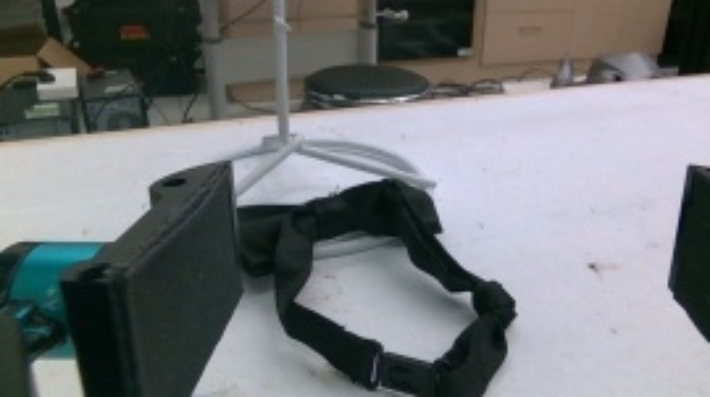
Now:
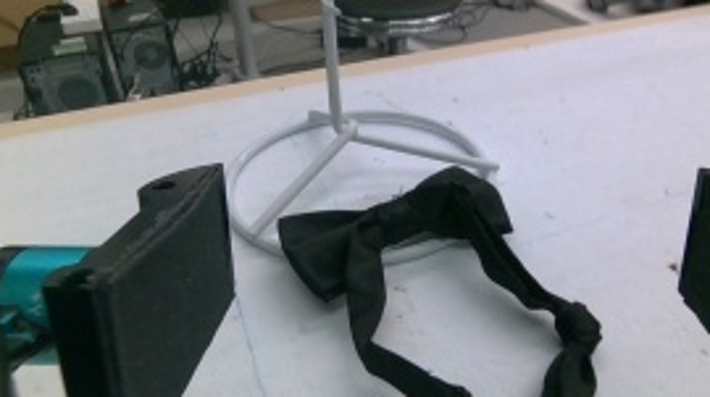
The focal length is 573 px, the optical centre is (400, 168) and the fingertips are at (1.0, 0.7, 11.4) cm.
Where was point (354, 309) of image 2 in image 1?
[280, 282]
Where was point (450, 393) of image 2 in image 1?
[363, 345]
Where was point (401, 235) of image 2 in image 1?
[334, 229]
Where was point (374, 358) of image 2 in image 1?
[294, 320]
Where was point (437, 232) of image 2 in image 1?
[371, 230]
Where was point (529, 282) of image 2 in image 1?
[450, 263]
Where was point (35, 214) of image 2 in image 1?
out of view
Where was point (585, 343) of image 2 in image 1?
[498, 315]
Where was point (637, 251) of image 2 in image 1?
[560, 253]
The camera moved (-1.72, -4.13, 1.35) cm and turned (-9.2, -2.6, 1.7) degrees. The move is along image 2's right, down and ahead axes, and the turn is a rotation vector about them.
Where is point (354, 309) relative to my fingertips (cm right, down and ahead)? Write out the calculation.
Same point in image 1: (280, 282)
Lens distortion: small
Without the rotation = (280, 282) rotated by (9.2, 2.6, -1.7) degrees = (311, 191)
Parallax in y = 191 - 309 = -118 px
Pixels from centre = 191 - 168 = 23 px
Depth = (focal length · move down - pixels from centre · move ahead) / parallax = (573 · (-4.13) - 23 · 1.35) / (-118) = (-2366.49 - 31.05) / (-118) = -2397.54 / (-118) = 20.3 cm
Right of the camera = (x - centre x) · depth / focal length = (354 - 400) · 20.3 / 573 = -1.6 cm
Down from the camera = (y - centre y) · depth / focal length = (309 - 168) · 20.3 / 573 = 5.0 cm
From the fingertips = (right, down, depth) - fingertips = (-1.6, 5.0, 20.3) - (1.0, 0.7, 11.4) = (-2.6, 4.3, 8.9) cm
Between the fingers? no
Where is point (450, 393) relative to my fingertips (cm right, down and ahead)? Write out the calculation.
Same point in image 1: (363, 345)
Lens distortion: small
Without the rotation = (363, 345) rotated by (9.2, 2.6, -1.7) degrees = (394, 249)
Parallax in y = 249 - 393 = -144 px
Pixels from centre = 249 - 168 = 81 px
Depth = (focal length · move down - pixels from centre · move ahead) / parallax = (573 · (-4.13) - 81 · 1.35) / (-144) = (-2366.49 - 109.35) / (-144) = -2475.84 / (-144) = 17.2 cm
Right of the camera = (x - centre x) · depth / focal length = (450 - 400) · 17.2 / 573 = 1.5 cm
Down from the camera = (y - centre y) · depth / focal length = (393 - 168) · 17.2 / 573 = 6.8 cm
From the fingertips = (right, down, depth) - fingertips = (1.5, 6.8, 17.2) - (1.0, 0.7, 11.4) = (0.5, 6.1, 5.8) cm
Between the fingers? no
